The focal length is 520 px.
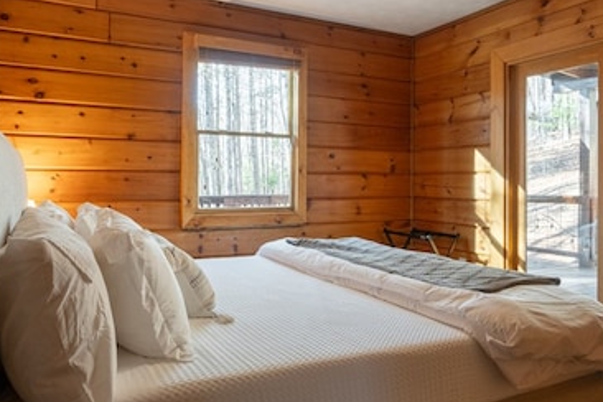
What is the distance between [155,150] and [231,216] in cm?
74

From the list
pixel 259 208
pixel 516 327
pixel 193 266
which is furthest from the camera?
pixel 259 208

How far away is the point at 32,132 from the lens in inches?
138

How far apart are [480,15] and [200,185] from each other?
2.59m

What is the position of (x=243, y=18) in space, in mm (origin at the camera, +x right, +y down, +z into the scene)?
(-445, -1414, 4053)

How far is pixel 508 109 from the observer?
3.85 m

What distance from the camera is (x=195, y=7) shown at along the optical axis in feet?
12.8

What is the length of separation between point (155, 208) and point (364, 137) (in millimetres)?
1904

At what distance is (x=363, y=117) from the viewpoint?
15.0 ft

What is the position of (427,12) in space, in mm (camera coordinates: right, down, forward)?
(1027, -1527, 4134)

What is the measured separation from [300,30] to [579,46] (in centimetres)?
211

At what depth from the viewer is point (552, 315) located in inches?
60.6

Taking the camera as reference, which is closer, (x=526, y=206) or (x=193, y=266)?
(x=193, y=266)

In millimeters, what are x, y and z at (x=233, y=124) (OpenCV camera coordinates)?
(-526, -600, 4082)

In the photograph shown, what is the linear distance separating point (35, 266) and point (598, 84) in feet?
11.1

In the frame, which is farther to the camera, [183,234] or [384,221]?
[384,221]

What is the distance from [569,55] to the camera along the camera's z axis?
3.43 metres

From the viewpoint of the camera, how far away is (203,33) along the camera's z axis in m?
3.91

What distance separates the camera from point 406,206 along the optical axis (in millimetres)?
4832

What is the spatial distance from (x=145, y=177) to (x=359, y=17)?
7.09 feet

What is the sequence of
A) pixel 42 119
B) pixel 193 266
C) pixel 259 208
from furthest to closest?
1. pixel 259 208
2. pixel 42 119
3. pixel 193 266

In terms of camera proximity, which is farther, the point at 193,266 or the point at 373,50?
the point at 373,50

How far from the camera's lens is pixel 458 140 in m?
4.33
